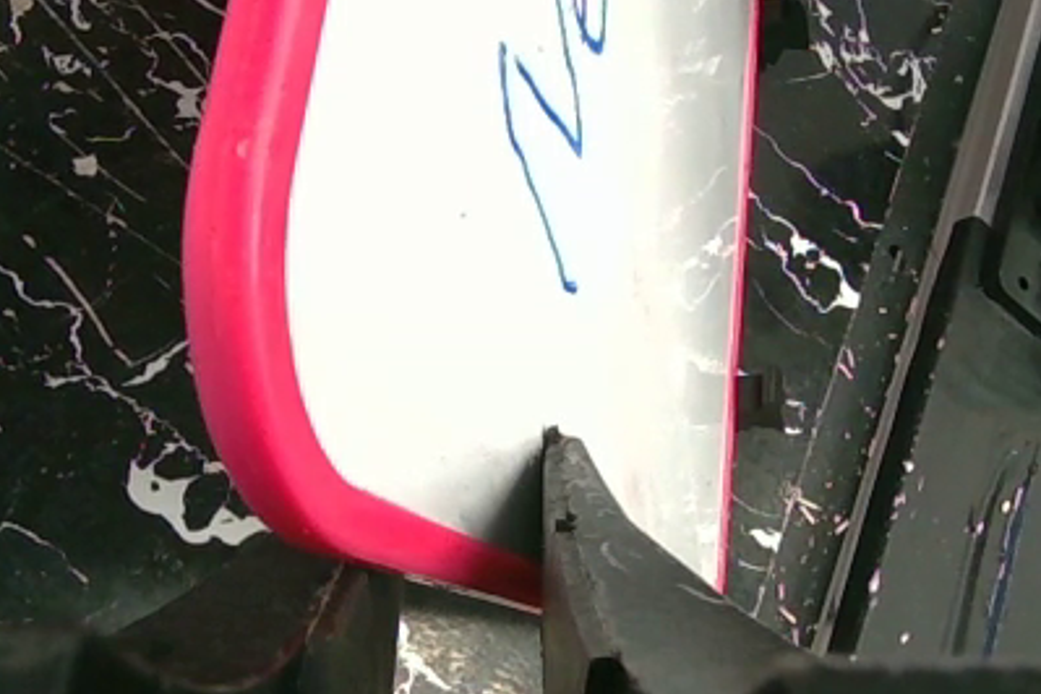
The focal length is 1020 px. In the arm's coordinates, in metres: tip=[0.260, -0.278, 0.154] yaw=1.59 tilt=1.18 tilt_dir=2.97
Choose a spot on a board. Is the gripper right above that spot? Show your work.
Board: pixel (463, 233)
Where the gripper would land: (243, 532)
Offset right in the image ≈ -0.019 m (measured in the arm's xy plane; from this camera angle, the point appears right of the landing spot)
Offset up in the image ≈ 0.019 m
Image right, in the arm's axes = (cos(yaw), sin(yaw)) = (cos(1.59), sin(1.59)) = (-0.019, 1.000)
Image up, in the arm's axes = (-sin(yaw), cos(yaw)) = (-1.000, -0.019)
Move = offset right × image right + offset up × image up = -0.019 × (-0.019, 1.000) + 0.019 × (-1.000, -0.019) = (-0.019, -0.019) m
Goal = tip + move = (0.260, -0.278) + (-0.019, -0.019) = (0.241, -0.297) m
Length of the move = √((-0.019)² + (-0.019)²) = 0.027 m
Lined up (within 0.02 m)? 0.027 ≥ 0.02, so no
